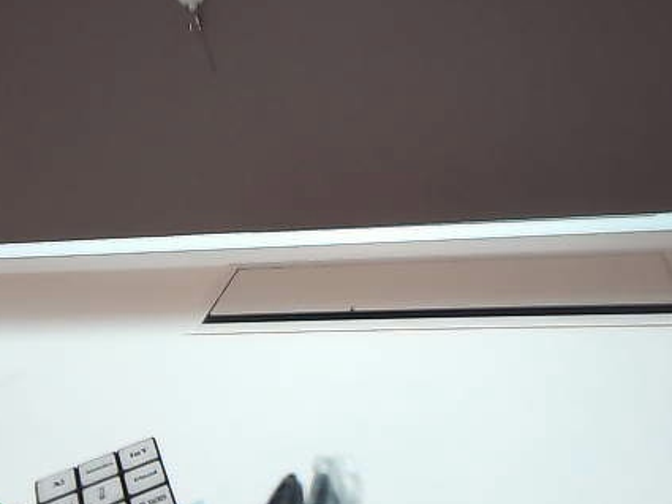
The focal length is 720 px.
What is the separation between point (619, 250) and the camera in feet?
1.963

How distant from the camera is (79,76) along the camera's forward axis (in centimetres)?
64.0

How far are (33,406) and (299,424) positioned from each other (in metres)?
0.194

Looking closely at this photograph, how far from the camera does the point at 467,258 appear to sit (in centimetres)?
62.4

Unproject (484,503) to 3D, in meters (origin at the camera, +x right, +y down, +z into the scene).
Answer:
(0.077, 0.130, 0.380)

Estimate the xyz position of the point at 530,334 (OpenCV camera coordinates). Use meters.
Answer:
(0.138, 0.058, 0.508)

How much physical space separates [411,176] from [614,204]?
17.7 cm

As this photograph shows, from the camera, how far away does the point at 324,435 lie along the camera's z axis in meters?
0.445

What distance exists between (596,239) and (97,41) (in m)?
0.466

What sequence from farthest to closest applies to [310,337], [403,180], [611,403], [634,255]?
[403,180], [634,255], [310,337], [611,403]

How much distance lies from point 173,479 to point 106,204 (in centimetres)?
34.4

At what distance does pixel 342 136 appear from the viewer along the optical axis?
0.624 m

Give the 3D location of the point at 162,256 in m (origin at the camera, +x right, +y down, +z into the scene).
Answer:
(-0.169, 0.004, 0.716)

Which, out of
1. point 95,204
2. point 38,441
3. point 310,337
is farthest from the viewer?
point 95,204

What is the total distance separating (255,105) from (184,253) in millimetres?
175

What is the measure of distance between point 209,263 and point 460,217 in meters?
0.239

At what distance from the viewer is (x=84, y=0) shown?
60.6cm

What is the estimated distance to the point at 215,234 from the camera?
69.6 centimetres

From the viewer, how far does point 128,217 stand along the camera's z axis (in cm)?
70.3

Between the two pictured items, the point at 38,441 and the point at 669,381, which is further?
the point at 38,441

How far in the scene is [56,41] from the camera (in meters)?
0.628

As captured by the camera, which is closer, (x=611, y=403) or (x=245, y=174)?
(x=611, y=403)
